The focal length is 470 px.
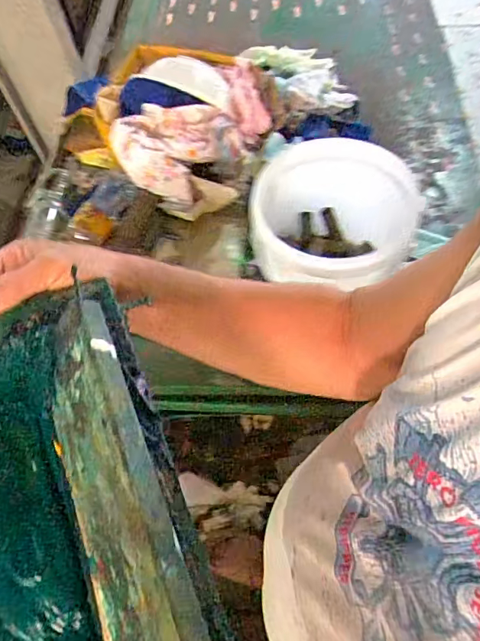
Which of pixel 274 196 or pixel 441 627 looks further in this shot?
pixel 274 196

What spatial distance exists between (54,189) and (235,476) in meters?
1.043

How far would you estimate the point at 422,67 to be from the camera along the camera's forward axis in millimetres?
1015

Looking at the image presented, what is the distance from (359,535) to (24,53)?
1.025 m

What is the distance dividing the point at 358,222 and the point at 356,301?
0.350 meters

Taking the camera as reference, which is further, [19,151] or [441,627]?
[19,151]

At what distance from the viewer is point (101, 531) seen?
283 mm

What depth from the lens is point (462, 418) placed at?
26.8 cm

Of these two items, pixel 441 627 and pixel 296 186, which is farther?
pixel 296 186

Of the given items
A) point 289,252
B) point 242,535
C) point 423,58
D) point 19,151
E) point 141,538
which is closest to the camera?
point 141,538

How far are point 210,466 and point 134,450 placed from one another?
1.315 metres

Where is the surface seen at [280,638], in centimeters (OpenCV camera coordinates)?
(3.9, 30.7, 45.5)

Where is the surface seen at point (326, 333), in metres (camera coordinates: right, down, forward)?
(0.079, 0.011, 0.427)

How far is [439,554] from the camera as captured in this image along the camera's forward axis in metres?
0.287

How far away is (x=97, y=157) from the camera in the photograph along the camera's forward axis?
923mm

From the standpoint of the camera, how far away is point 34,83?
98.8cm

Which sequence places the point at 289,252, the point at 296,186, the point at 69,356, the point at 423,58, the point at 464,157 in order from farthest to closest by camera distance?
the point at 423,58, the point at 464,157, the point at 296,186, the point at 289,252, the point at 69,356

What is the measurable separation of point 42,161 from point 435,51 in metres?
0.964

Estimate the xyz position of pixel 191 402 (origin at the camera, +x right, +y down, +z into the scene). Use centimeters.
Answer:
(-7.1, 12.0, 68.6)

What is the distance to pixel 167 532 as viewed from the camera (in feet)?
0.837

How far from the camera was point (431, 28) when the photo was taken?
43.46 inches

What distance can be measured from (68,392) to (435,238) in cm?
64.1

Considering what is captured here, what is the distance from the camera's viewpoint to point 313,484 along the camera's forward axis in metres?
0.437
